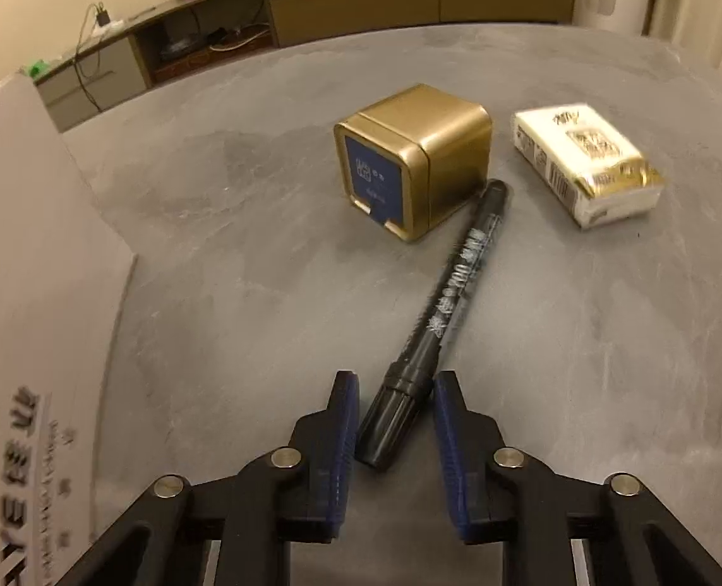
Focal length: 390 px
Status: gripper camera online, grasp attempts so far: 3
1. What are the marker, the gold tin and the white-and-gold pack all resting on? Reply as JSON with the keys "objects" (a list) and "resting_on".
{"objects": ["marker", "gold tin", "white-and-gold pack"], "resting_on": "table"}
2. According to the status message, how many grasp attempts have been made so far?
3 attempts
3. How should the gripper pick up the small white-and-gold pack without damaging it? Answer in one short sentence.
Grip it gently by its opposite sides so it doesn't get crushed.
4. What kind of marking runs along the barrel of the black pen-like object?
White printed lettering
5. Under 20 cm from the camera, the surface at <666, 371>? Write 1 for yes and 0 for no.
1
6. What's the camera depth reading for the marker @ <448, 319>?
13.2 cm
